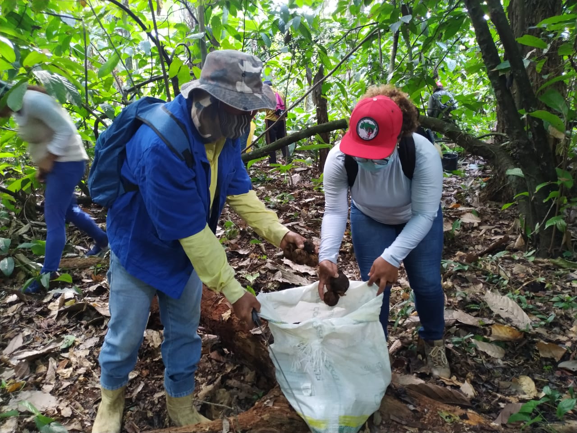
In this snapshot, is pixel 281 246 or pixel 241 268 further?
pixel 241 268

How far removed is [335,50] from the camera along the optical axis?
4641mm

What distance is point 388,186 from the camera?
1.94 m

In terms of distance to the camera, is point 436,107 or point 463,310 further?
point 436,107

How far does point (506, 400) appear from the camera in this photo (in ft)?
6.73

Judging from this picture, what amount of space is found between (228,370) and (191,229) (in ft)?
3.87

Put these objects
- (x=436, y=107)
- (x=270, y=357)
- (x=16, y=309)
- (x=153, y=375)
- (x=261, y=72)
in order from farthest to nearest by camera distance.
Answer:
(x=436, y=107) > (x=16, y=309) > (x=153, y=375) > (x=270, y=357) > (x=261, y=72)

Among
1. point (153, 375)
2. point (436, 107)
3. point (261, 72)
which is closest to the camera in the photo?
point (261, 72)

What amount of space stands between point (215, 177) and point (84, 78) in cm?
237

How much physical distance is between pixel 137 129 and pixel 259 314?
903mm

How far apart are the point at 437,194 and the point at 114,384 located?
178 centimetres

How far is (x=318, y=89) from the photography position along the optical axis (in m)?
5.19

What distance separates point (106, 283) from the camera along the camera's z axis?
3297 millimetres

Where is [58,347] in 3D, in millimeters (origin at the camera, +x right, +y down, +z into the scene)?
(-1473, 840, 2557)

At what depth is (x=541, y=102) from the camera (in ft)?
11.3

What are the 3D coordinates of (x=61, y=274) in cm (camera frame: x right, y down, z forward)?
(-185, 48, 326)

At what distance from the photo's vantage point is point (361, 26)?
11.4 ft

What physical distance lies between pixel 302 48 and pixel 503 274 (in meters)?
2.86

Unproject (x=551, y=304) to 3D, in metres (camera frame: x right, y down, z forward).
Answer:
(1.77, 0.59, 2.67)

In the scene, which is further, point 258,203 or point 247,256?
point 247,256

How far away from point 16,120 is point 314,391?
2297 mm

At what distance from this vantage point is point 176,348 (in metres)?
1.90

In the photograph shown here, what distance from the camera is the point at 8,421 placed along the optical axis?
6.32 ft
